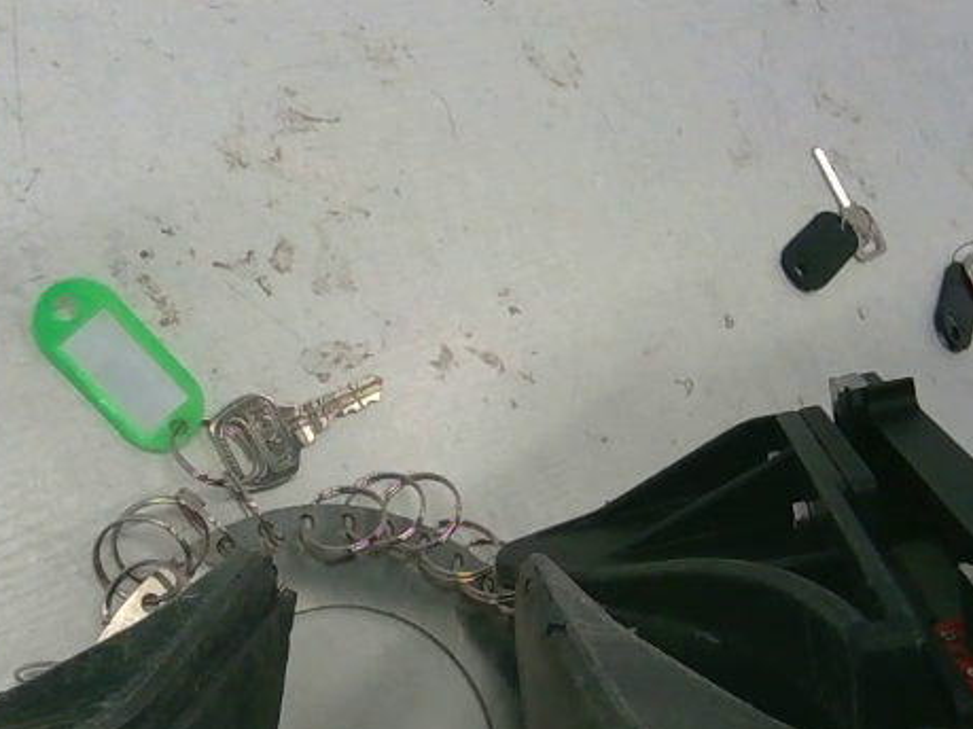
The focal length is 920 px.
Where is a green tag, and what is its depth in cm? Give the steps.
Pixel: (134, 380)
Endpoints: (83, 392), (150, 330)
Span in pixels = sqrt((150 - 83)^2 + (392 - 330)^2) = 91 px
Physical span: about 2.2 cm
Depth = focal length * physical span / span in pixels = 920 * 2.2 / 91 = 22.2 cm
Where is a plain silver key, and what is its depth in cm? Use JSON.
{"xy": [857, 219], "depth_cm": 38.5}
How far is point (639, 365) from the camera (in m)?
0.310
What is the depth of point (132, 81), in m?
0.251
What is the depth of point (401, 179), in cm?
28.4
